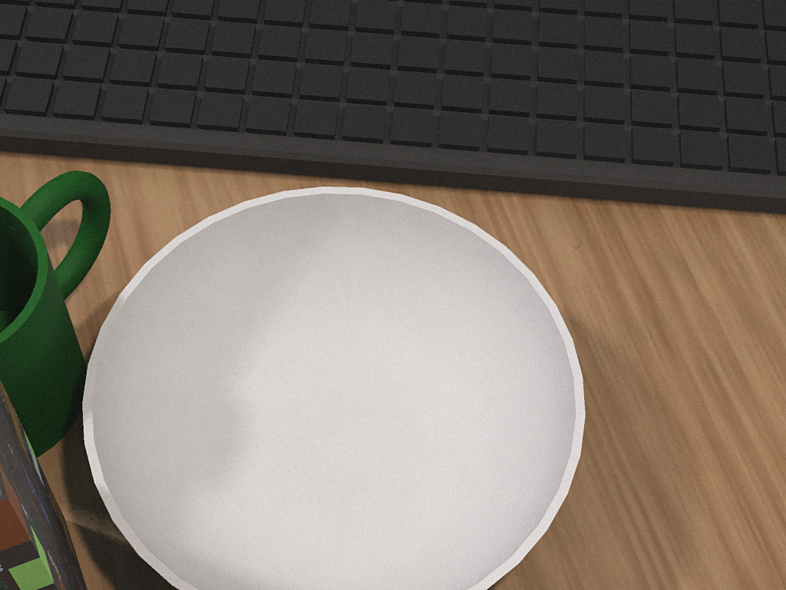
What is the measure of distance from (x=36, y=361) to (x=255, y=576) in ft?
0.324

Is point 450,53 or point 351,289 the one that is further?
point 450,53

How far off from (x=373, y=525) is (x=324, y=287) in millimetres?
90

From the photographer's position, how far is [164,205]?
527 millimetres

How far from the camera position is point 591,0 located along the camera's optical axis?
1.864 feet

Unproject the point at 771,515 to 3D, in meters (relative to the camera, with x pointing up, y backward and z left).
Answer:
(-0.076, -0.468, -0.131)

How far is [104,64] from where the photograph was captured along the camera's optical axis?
0.541 m

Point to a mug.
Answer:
[44, 324]

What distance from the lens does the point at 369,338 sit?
1.618 feet

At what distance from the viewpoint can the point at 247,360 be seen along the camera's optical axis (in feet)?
1.593

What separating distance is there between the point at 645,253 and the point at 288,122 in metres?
0.149

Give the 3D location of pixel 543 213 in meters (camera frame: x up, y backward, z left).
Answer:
(0.032, -0.531, -0.060)

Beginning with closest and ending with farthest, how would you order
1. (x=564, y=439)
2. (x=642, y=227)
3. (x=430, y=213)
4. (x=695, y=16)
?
(x=564, y=439)
(x=430, y=213)
(x=642, y=227)
(x=695, y=16)

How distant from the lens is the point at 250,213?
473 millimetres

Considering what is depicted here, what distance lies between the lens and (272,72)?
0.542 m

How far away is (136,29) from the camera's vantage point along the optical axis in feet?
1.809

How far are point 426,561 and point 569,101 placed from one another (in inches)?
7.87

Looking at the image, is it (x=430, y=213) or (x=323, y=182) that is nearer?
(x=430, y=213)
